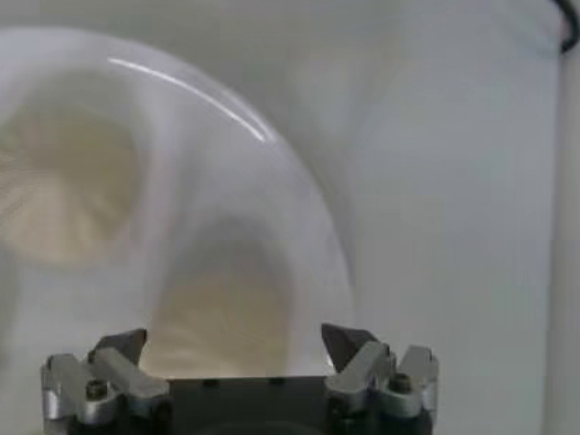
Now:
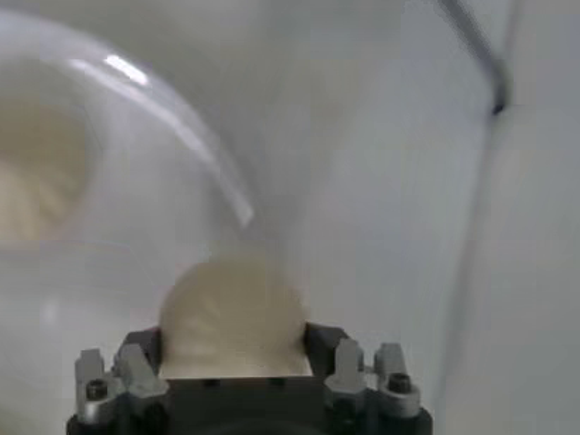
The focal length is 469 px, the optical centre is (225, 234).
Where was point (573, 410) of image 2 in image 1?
out of view
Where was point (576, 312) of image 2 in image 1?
out of view
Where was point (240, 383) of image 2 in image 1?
on the gripper
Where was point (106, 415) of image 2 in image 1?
on the gripper
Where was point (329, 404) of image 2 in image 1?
on the gripper
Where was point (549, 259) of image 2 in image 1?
out of view
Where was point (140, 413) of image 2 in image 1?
on the gripper
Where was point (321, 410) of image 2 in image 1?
on the gripper
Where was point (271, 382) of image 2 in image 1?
on the gripper
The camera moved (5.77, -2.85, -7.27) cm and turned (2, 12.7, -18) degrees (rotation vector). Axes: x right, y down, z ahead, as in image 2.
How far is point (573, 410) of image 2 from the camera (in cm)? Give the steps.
Same point in image 1: out of view, so can't triangulate
Depth by eye ≈ 27.7 cm
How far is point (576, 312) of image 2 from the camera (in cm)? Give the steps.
Same point in image 1: out of view, so can't triangulate
Depth by eye ≈ 29.4 cm
